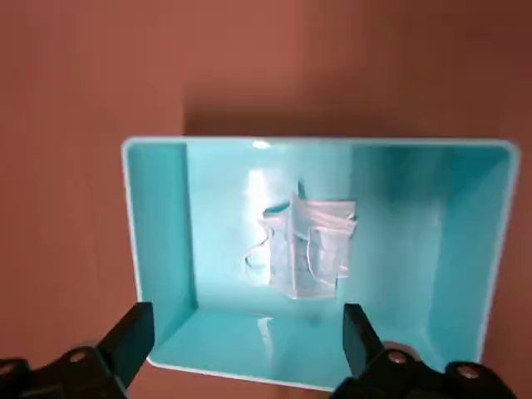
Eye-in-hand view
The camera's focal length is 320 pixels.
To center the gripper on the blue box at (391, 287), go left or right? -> right
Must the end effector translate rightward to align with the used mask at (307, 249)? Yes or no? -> yes
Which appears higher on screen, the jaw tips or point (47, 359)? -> the jaw tips
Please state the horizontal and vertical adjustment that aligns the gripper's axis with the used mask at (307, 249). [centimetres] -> right 5.2 centimetres, down 3.1 centimetres
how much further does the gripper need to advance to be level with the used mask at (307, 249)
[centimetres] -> approximately 22.2 centimetres
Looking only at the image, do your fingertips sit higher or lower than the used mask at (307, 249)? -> lower
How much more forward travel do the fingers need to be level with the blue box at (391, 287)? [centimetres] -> approximately 21.5 centimetres
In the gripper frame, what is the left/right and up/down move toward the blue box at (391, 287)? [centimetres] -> right 14.9 centimetres, down 7.4 centimetres
